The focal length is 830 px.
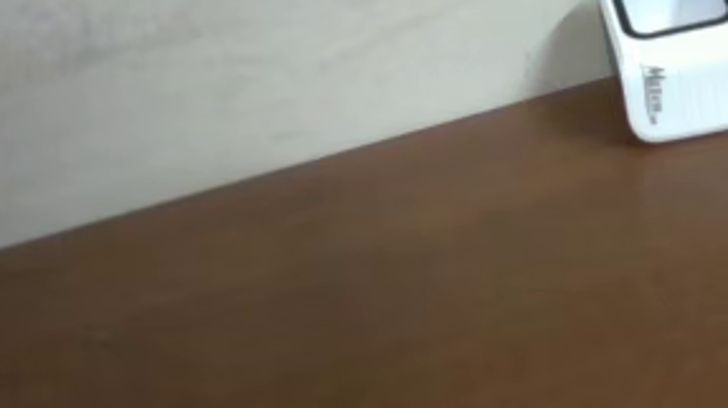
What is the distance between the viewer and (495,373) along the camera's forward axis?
0.37m

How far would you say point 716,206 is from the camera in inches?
17.00

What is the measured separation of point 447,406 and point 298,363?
0.306ft

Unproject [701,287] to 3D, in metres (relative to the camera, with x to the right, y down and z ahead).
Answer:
(0.162, 0.040, 0.377)

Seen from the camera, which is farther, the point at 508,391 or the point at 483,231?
the point at 483,231

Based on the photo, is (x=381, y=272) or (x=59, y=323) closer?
(x=381, y=272)

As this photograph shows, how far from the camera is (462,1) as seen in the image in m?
0.60

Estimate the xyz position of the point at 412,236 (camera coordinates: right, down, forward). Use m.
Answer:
(0.031, 0.020, 0.498)

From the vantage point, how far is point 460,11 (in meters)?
0.60

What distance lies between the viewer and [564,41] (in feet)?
2.01

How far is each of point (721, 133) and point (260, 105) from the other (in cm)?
32.8

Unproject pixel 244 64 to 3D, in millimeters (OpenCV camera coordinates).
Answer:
(-83, -101, 614)

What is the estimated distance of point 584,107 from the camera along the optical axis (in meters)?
0.59

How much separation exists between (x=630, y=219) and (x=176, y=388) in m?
0.26

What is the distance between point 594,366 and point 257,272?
232mm

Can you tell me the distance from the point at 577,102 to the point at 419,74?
120 mm

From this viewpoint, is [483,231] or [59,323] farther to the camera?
[59,323]

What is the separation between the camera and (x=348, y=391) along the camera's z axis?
392mm

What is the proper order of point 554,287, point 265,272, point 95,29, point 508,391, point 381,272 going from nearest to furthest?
point 508,391 < point 554,287 < point 381,272 < point 265,272 < point 95,29

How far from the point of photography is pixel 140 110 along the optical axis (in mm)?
626

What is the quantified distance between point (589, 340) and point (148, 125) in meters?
0.39

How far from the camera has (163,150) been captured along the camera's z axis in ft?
2.09

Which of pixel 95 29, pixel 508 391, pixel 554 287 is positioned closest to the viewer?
pixel 508 391
